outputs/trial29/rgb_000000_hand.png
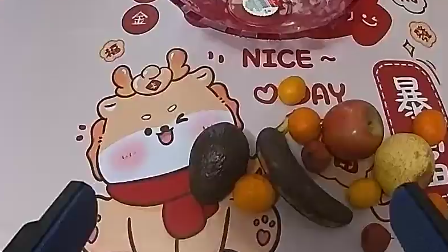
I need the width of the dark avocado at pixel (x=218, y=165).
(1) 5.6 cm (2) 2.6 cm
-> 1
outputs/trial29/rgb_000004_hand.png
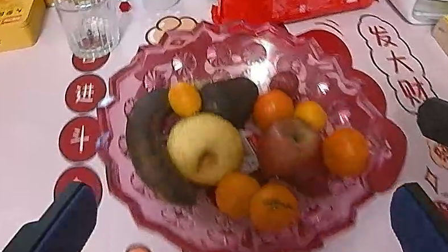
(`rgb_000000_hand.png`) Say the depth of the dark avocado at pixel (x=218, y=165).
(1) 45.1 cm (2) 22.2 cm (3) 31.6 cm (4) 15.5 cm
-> 3
